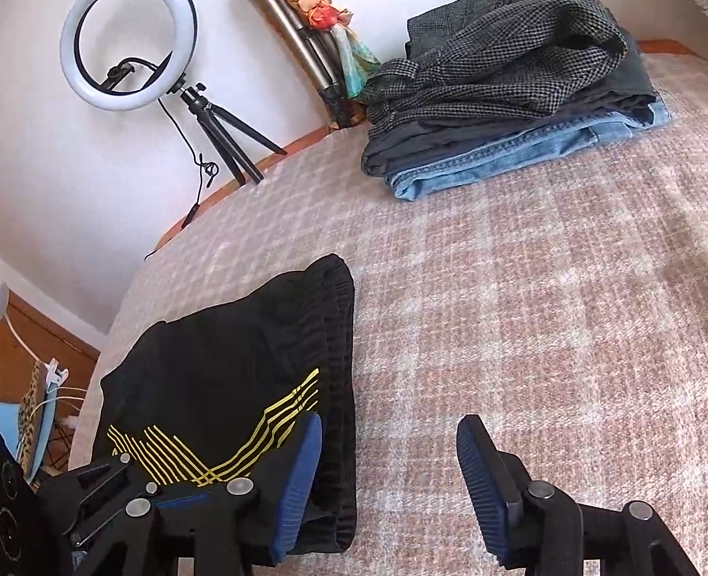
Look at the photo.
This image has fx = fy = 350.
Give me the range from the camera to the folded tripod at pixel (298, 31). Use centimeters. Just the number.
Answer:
37.2
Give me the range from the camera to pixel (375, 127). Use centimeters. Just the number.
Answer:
27.7
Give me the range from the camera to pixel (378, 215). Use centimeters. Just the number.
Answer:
30.0
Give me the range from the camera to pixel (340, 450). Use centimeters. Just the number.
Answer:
17.6
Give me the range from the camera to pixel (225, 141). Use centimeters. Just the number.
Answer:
49.9
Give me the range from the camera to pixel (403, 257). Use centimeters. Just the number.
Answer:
25.4
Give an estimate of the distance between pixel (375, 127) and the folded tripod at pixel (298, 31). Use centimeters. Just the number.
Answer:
24.3
